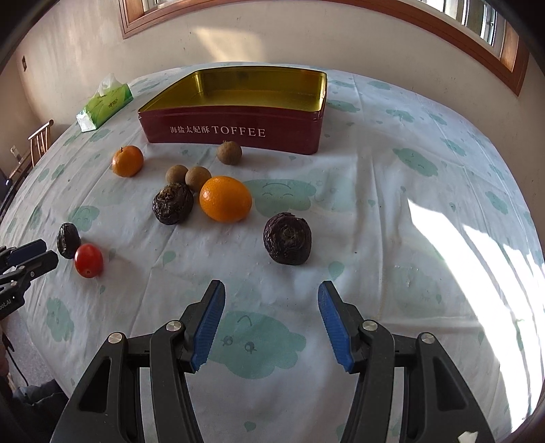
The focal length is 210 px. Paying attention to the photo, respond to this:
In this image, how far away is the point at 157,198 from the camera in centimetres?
15.6

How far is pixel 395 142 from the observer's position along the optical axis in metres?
0.229

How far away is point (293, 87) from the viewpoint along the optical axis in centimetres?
29.1

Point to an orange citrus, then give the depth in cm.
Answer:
(226, 198), 14.5 cm

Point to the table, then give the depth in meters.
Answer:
(392, 211), 0.169 meters

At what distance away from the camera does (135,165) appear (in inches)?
7.66

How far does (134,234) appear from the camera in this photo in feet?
0.529

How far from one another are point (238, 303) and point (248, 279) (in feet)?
0.058

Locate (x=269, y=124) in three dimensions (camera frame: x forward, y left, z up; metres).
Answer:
(0.188, 0.002, 0.106)

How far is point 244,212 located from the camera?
0.504 feet

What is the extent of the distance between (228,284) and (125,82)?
45.39 inches

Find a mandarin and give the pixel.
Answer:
(127, 161)

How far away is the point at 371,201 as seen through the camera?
0.574 ft

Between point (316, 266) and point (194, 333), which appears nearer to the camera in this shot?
point (194, 333)

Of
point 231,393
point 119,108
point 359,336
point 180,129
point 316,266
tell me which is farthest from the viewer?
point 119,108

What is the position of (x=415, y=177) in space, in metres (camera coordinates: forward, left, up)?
(0.196, -0.167, 0.063)

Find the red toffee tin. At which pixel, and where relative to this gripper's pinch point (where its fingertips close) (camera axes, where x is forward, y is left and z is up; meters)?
(231, 131), offset (0.075, 0.044, 0.143)

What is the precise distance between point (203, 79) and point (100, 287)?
1.215 feet

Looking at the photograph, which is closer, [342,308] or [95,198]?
[342,308]

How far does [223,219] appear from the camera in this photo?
5.97 inches

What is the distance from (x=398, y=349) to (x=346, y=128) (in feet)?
0.845
